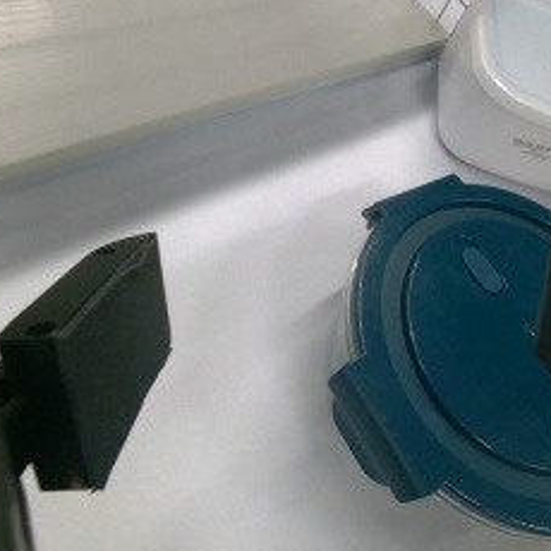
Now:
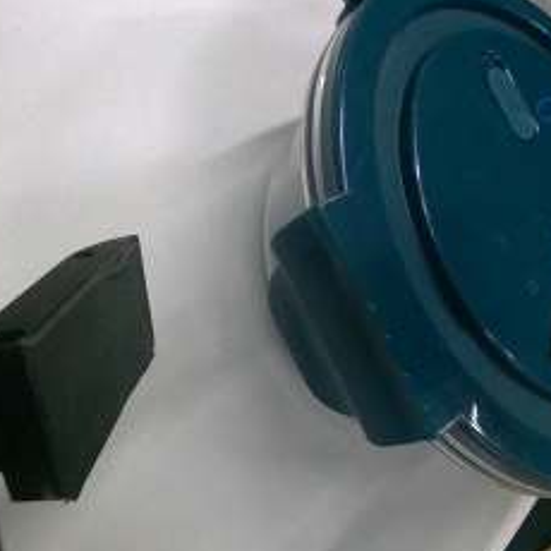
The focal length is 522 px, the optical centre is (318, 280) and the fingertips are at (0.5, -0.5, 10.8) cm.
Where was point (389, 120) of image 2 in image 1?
[392, 302]
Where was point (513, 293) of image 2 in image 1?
[486, 405]
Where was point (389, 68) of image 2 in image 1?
[391, 267]
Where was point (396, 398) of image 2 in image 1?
[405, 472]
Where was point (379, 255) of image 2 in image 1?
[387, 388]
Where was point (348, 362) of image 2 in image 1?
[376, 453]
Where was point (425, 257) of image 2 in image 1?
[423, 388]
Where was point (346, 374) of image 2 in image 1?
[378, 460]
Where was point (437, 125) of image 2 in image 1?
[425, 300]
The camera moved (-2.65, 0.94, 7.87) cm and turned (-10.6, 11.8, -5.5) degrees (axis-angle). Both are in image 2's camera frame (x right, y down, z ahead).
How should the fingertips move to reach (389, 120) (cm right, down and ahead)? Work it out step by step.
Same point in image 1: (392, 302)
Lens distortion: small
Corrected for the turn = (392, 302) rotated by (10.6, -11.8, 5.5) degrees = (286, 207)
Disparity in x = 286 - 389 = -103 px
Pixels from centre = 286 - 318 = -32 px
Depth = (focal length * move right - pixels from centre * move ahead) / disparity = (522 * (-2.65) - (-32) * 7.87) / (-103) = (-1383.3 - (-251.84)) / (-103) = -1131.46 / (-103) = 11.0 cm
Right of the camera = (x - centre x) * depth / focal length = (389 - 318) * 11.0 / 522 = 1.5 cm
Down from the camera = (y - centre y) * depth / focal length = (120 - 280) * 11.0 / 522 = -3.4 cm
Offset = (right, down, depth) - fingertips = (1.5, -3.4, 11.0) - (0.5, -0.5, 10.8) = (1.0, -2.9, 0.2) cm
Is that point where the fingertips would close? no
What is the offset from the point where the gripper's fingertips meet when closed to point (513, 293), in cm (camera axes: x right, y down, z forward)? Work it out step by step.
Same point in image 1: (486, 405)
Lens distortion: small
Corrected for the turn = (486, 405) rotated by (10.6, -11.8, 5.5) degrees = (363, 312)
Disparity in x = 363 - 513 = -150 px
Pixels from centre = 363 - 318 = 45 px
Depth = (focal length * move right - pixels from centre * move ahead) / disparity = (522 * (-2.65) - 45 * 7.87) / (-150) = (-1383.3 - 354.15) / (-150) = -1737.45 / (-150) = 11.6 cm
Right of the camera = (x - centre x) * depth / focal length = (513 - 318) * 11.6 / 522 = 4.3 cm
Down from the camera = (y - centre y) * depth / focal length = (293 - 280) * 11.6 / 522 = 0.3 cm
Offset = (right, down, depth) - fingertips = (4.3, 0.3, 11.6) - (0.5, -0.5, 10.8) = (3.8, 0.8, 0.8) cm
Is that point where the fingertips would close? maybe
